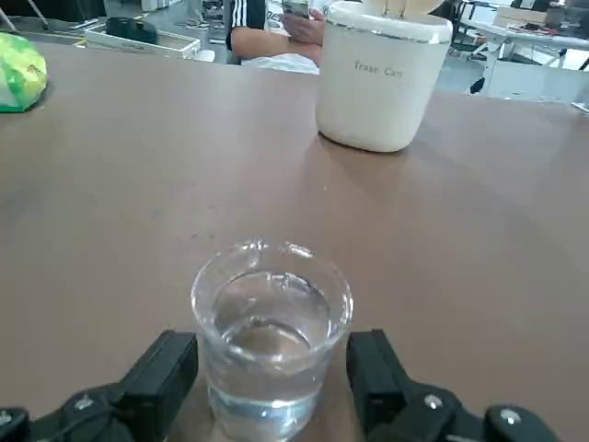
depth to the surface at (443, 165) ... 16.0 inches
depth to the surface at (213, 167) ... 13.5 inches
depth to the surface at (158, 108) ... 17.5 inches
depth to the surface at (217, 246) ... 9.9 inches
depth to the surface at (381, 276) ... 9.7 inches
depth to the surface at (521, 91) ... 86.7 inches
